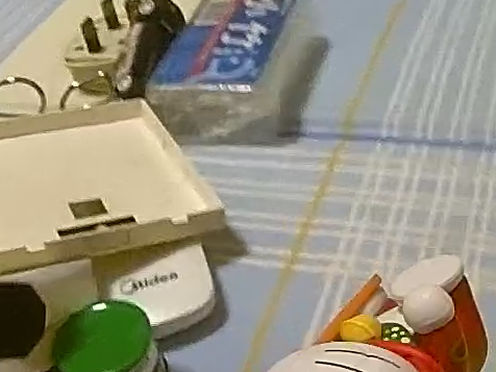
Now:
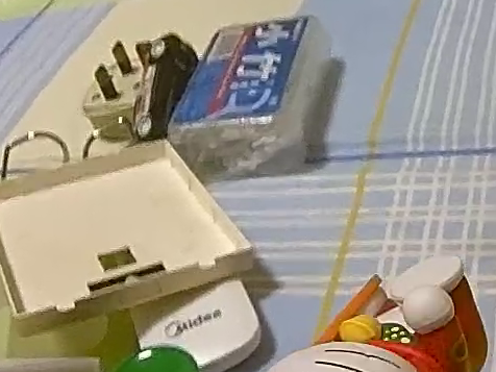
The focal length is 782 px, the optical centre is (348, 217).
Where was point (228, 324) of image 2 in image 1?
[184, 287]
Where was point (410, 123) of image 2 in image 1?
[387, 109]
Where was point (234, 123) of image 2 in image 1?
[213, 89]
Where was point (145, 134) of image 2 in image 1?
[124, 91]
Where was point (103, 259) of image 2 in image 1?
[75, 208]
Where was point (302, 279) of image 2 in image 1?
[264, 250]
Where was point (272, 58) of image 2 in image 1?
[258, 29]
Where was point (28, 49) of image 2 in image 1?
out of view
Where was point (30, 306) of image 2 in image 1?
out of view
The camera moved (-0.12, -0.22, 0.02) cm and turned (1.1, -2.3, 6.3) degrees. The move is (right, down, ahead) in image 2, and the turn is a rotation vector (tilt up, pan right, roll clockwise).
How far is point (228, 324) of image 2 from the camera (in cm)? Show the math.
Match in image 1: (184, 287)
Lens distortion: small
Without the rotation = (184, 287) rotated by (-1.1, 2.3, -6.3) degrees = (226, 317)
Shift in y = 317 - 324 = -7 px, too small to triangulate
Estimated depth ≈ 25.5 cm
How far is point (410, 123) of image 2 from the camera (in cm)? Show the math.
Match in image 1: (387, 109)
Lens distortion: small
Without the rotation = (387, 109) rotated by (-1.1, 2.3, -6.3) degrees = (407, 119)
Shift in y = 119 - 123 = -4 px, too small to triangulate
Estimated depth ≈ 33.6 cm
